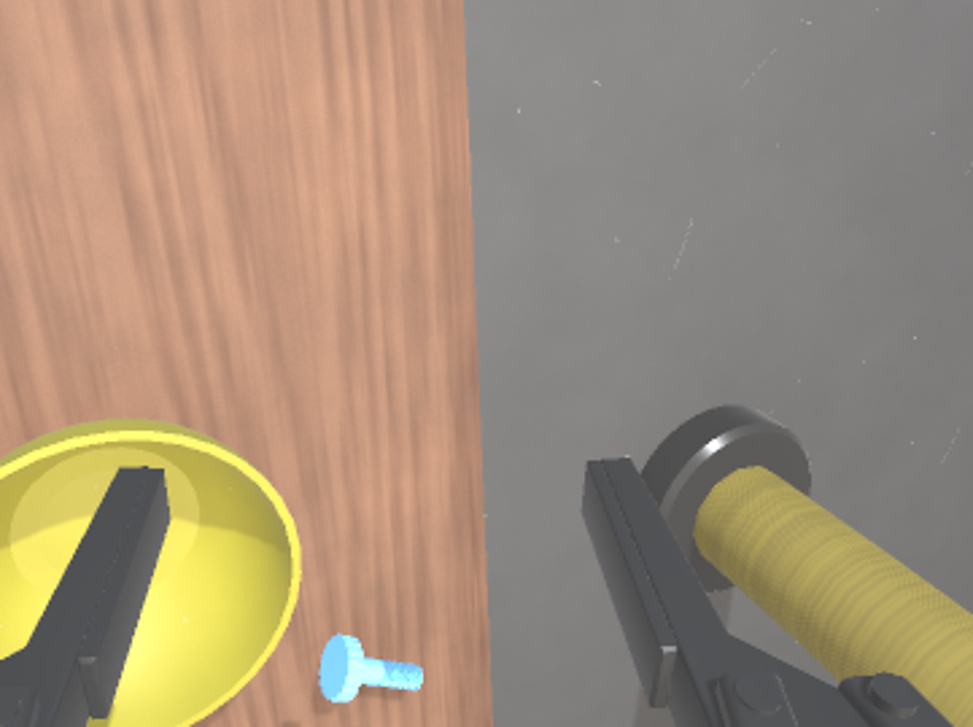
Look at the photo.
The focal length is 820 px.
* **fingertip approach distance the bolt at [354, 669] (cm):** 12
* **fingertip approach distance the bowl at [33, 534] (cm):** 11
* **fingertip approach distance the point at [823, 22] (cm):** 23
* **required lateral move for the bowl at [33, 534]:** left
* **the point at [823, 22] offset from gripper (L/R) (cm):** 18 right
